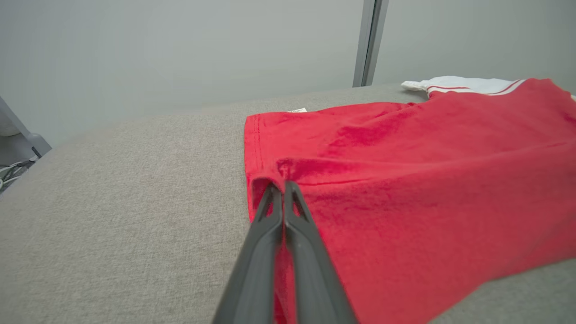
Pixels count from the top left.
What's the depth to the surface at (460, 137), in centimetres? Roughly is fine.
approximately 22 centimetres
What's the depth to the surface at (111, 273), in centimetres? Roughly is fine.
approximately 15 centimetres
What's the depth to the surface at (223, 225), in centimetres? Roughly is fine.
approximately 17 centimetres
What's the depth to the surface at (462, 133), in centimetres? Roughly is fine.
approximately 23 centimetres
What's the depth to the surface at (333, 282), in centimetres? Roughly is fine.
approximately 6 centimetres
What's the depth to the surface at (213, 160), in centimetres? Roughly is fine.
approximately 23 centimetres
